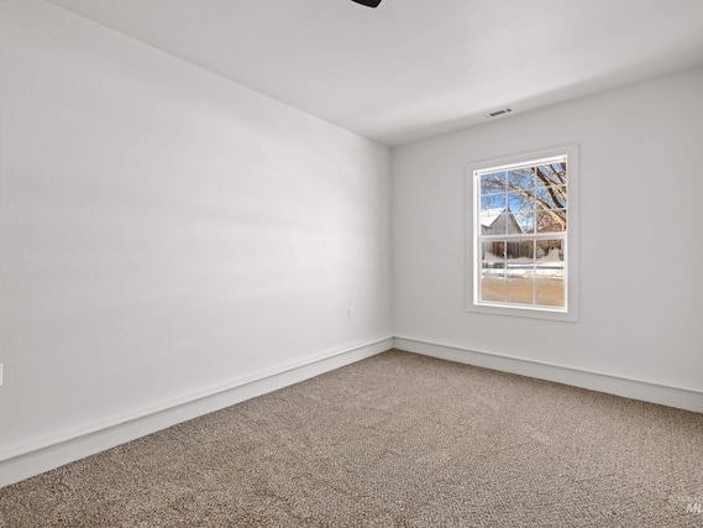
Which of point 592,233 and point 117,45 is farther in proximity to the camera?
point 592,233

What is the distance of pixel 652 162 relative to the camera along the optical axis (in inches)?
118

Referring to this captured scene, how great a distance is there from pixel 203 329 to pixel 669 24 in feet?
11.7

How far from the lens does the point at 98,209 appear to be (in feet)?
7.21

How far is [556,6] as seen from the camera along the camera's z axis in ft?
6.95

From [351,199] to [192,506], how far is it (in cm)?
312

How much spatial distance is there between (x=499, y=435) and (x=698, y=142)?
255 centimetres

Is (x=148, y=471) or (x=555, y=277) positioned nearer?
(x=148, y=471)

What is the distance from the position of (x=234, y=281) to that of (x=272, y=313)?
1.59 ft

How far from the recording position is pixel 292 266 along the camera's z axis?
11.3ft

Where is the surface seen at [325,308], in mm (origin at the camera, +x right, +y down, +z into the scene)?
(-267, 448, 3801)

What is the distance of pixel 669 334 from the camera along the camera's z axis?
2967 millimetres

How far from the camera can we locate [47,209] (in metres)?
2.00

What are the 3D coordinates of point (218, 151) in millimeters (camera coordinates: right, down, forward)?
(-1016, -854, 2828)

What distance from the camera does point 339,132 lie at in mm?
3976

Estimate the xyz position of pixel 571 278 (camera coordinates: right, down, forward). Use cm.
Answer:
(194, 13, 341)

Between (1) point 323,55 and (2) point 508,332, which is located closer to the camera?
(1) point 323,55

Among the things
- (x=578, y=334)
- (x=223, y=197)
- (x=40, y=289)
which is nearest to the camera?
(x=40, y=289)

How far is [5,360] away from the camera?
186 centimetres

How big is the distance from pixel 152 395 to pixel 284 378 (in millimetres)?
1158

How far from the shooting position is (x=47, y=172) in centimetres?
200

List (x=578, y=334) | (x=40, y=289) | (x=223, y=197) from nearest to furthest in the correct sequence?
(x=40, y=289) → (x=223, y=197) → (x=578, y=334)

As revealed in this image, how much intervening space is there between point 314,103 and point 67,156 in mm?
1987
